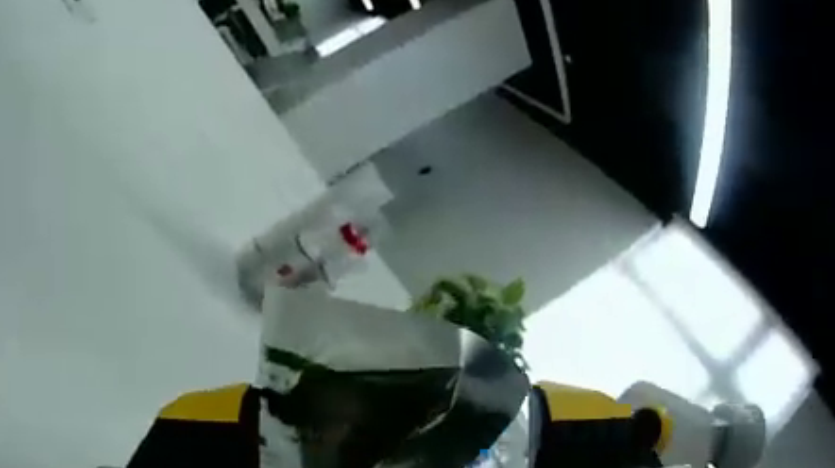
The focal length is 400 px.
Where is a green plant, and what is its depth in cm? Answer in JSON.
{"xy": [467, 300], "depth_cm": 111.1}
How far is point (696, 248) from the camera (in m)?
2.286
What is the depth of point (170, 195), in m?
0.357
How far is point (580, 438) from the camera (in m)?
0.070
